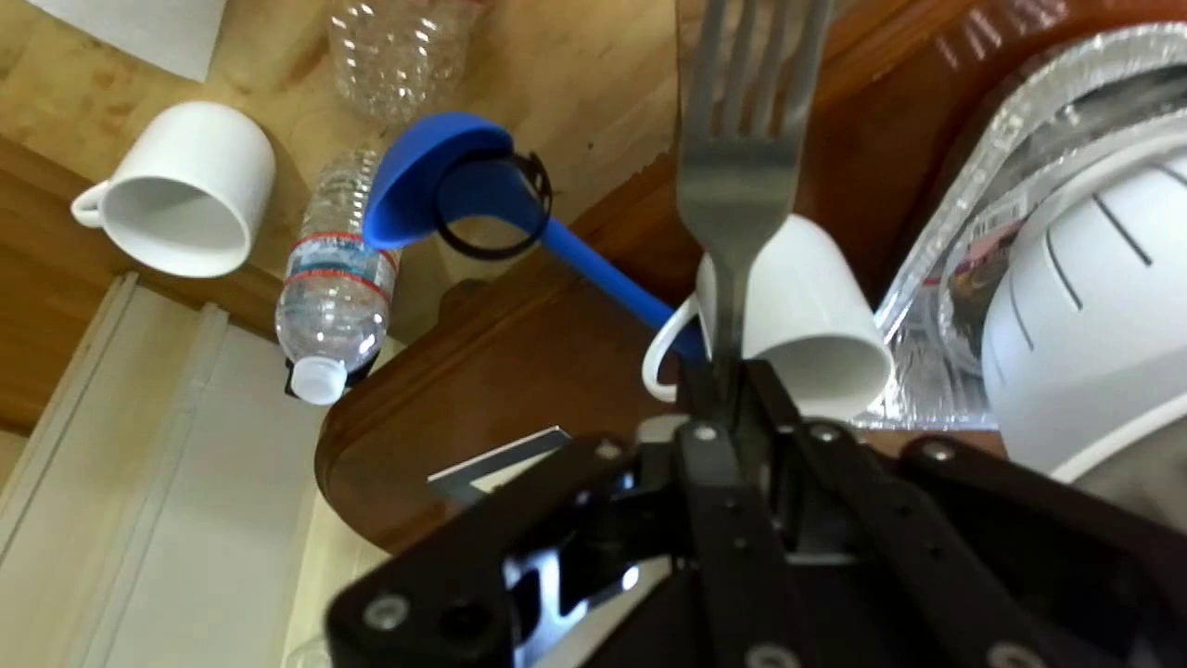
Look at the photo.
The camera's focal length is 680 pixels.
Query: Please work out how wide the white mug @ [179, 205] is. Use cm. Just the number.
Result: 11.8
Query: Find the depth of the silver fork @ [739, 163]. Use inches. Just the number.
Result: 6.0
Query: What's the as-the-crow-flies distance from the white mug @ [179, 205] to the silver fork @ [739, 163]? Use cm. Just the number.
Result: 43.2
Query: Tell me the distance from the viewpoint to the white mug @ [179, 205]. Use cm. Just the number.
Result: 45.1
